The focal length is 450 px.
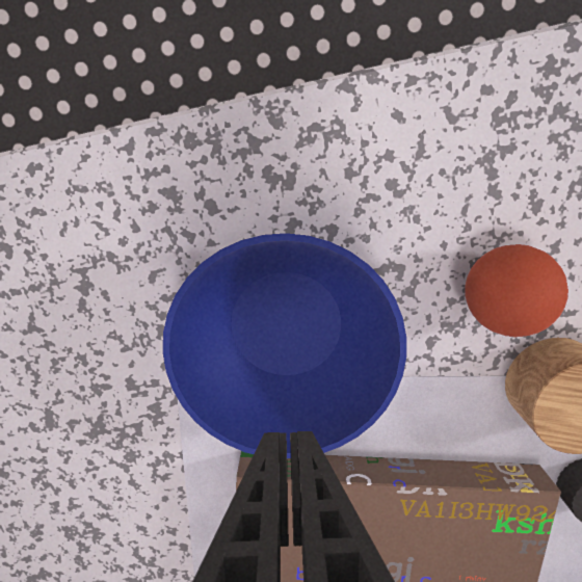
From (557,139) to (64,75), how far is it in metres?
0.880

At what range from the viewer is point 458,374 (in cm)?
24.6

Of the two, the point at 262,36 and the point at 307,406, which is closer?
the point at 307,406

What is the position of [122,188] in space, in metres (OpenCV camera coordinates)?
(-0.082, -0.050, 0.220)

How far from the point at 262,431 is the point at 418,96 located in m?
0.175

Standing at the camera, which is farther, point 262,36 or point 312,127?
point 262,36

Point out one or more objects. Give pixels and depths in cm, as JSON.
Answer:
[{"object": "box", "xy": [443, 517], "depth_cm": 24.4}, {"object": "ball", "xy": [517, 290], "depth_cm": 19.0}, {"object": "bowl", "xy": [284, 342], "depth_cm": 23.7}, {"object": "cylinder", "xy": [550, 392], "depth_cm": 21.4}]

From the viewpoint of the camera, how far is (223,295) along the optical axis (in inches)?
8.80

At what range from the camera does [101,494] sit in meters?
0.271

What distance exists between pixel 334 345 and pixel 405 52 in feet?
2.479

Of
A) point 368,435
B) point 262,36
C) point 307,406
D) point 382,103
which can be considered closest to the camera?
point 382,103

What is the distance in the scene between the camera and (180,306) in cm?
19.6

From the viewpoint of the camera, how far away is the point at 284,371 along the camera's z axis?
0.241 meters

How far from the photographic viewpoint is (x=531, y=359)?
0.758ft

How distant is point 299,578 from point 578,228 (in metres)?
0.240

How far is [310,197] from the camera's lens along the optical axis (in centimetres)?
22.0

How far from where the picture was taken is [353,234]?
0.738ft

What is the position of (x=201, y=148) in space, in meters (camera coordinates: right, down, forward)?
(-0.043, -0.068, 0.214)
